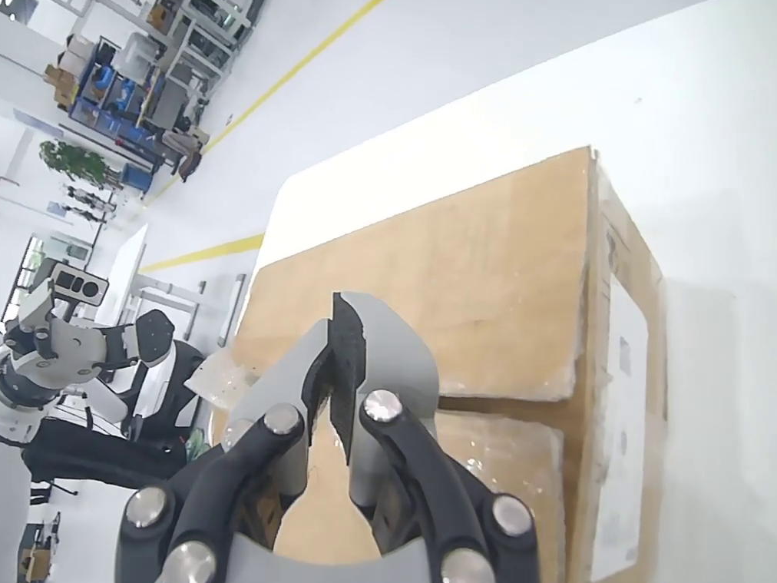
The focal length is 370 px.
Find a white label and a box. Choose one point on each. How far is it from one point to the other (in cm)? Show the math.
White label: at (618, 511), depth ≈ 15.4 cm
Box: at (530, 283), depth ≈ 15.8 cm
Difference across the image ≈ 10.9 cm
Depth difference = 15.8 − 15.4 = 0.4 cm
Distance = √(difference across the image² + depth difference²) = √(10.9² + 0.4²) = 10.9 cm
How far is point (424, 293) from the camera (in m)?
0.203
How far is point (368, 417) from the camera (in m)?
0.080
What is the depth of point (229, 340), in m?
2.243
